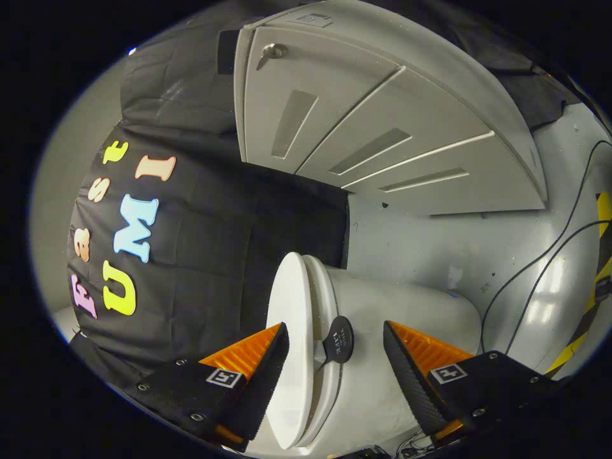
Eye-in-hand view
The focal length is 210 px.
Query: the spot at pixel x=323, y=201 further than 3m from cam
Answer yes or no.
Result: no
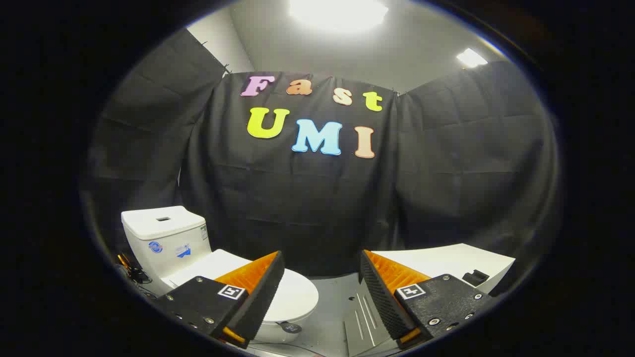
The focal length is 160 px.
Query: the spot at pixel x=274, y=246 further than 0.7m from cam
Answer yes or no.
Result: yes
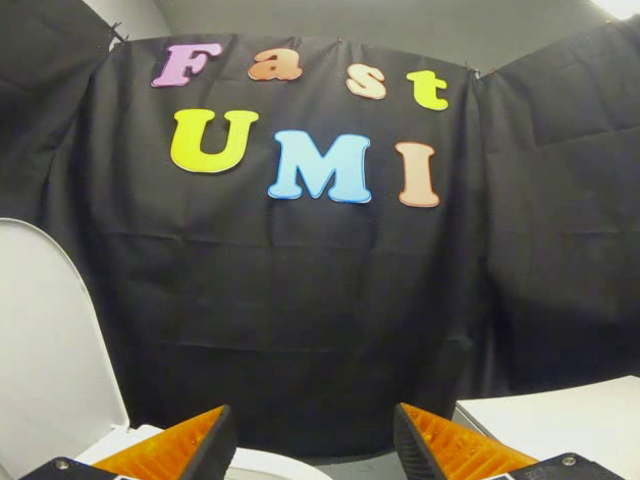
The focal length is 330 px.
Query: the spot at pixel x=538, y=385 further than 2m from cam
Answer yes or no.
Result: no
